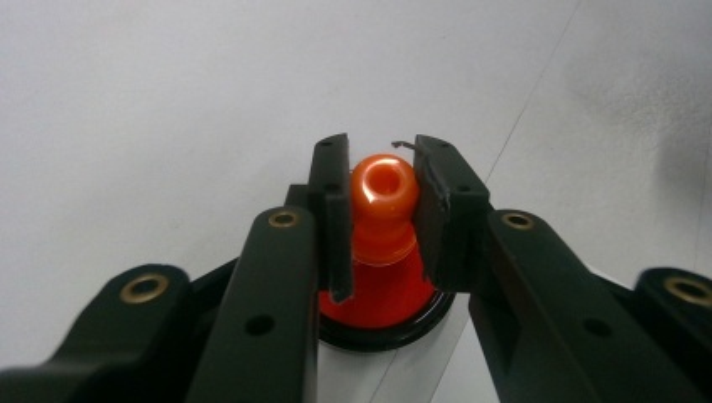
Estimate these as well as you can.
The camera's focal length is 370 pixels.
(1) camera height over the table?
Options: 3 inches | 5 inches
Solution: 5 inches
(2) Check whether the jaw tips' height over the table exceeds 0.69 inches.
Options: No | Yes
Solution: Yes
